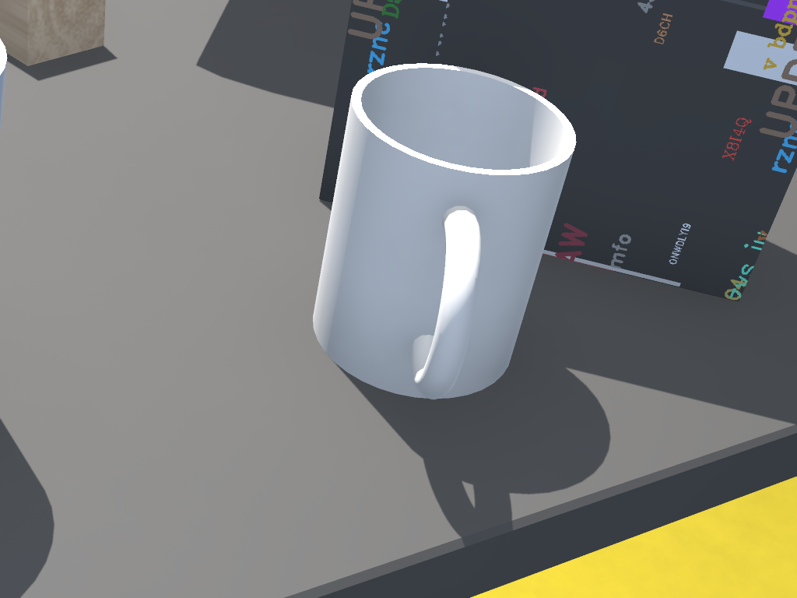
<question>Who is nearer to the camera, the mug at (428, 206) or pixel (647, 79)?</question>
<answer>The mug at (428, 206).</answer>
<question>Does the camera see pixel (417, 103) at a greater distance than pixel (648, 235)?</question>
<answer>No.</answer>
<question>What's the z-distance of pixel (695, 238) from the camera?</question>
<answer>45 cm.</answer>
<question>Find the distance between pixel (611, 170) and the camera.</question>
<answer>44 cm.</answer>
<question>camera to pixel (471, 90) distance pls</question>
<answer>39 cm.</answer>
